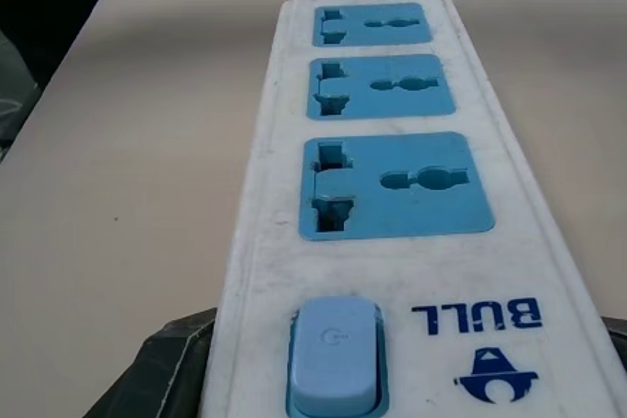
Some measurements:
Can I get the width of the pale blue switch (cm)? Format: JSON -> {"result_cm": 1.0}
